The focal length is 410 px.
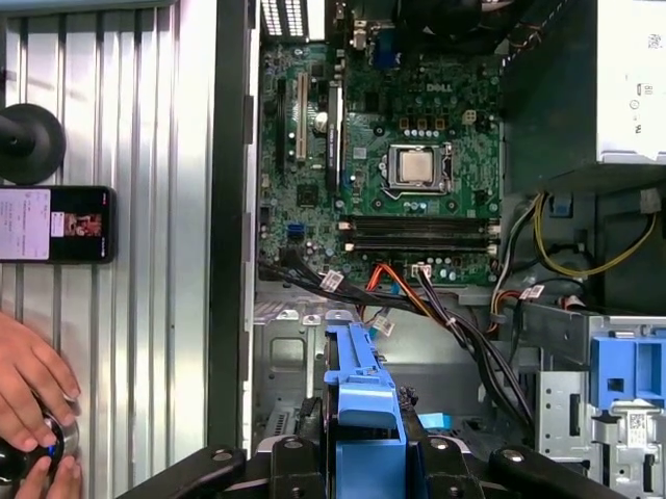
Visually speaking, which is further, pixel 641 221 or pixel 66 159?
pixel 66 159

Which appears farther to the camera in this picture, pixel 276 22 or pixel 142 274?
pixel 142 274

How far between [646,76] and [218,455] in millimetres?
349

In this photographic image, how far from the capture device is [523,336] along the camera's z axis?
14.24 inches

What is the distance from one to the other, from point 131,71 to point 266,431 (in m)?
0.390

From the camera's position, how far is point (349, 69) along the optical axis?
16.44 inches

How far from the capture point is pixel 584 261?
1.405 feet

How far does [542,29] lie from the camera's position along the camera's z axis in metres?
0.354

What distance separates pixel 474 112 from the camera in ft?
1.345

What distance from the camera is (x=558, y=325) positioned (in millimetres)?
311

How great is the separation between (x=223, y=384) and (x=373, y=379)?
0.146 metres

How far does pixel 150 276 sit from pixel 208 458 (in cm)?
36.3

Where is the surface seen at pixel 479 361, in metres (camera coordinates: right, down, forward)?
(0.121, 0.089, 0.339)

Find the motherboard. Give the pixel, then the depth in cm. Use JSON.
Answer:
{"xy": [385, 167], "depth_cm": 41.6}

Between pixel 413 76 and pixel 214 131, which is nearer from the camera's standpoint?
pixel 214 131

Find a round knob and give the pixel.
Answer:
(10, 463)

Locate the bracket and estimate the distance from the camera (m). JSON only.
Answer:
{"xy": [359, 399], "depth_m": 0.124}

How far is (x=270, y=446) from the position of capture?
0.378 feet

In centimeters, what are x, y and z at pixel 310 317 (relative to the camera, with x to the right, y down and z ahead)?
(-1.5, 4.2, 27.4)

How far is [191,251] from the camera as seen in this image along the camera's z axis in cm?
42.8
